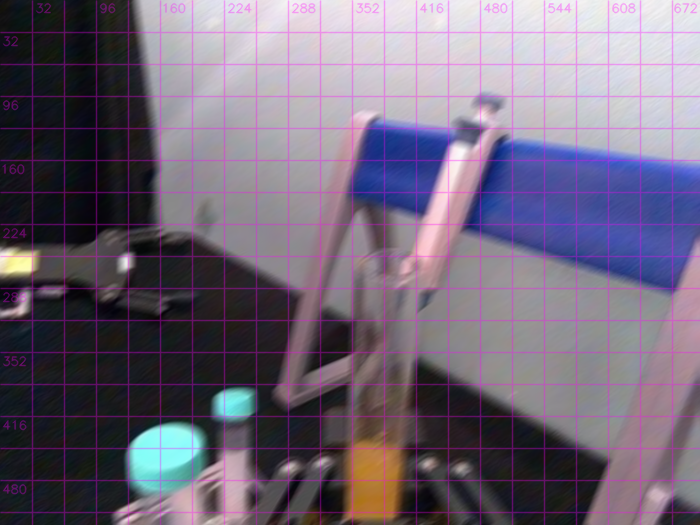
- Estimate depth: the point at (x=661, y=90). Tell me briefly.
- The distance from the camera to the point at (x=661, y=90) is 34.4 cm.
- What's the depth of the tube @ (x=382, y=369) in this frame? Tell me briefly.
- Relative to the camera, the tube @ (x=382, y=369) sits at a depth of 11.7 cm.
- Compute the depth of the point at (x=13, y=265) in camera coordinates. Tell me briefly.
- From the viewpoint of this photo, the point at (x=13, y=265) is 37.2 cm away.
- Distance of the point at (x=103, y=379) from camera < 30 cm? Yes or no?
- no
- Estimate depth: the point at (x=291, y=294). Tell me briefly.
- Relative to the camera, the point at (x=291, y=294) sits at a depth of 70.2 cm.
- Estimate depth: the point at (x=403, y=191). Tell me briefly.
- From the viewpoint of this photo, the point at (x=403, y=191) is 37.7 cm away.
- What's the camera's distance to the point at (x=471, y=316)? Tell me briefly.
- From where the picture was taken, the point at (x=471, y=316) is about 49.7 cm away.
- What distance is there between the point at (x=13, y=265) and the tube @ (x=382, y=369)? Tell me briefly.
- A straight line from the point at (x=13, y=265) to the tube @ (x=382, y=369) would be 37.4 cm long.
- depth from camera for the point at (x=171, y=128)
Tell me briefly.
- The point at (x=171, y=128) appears at a camera distance of 90.4 cm.
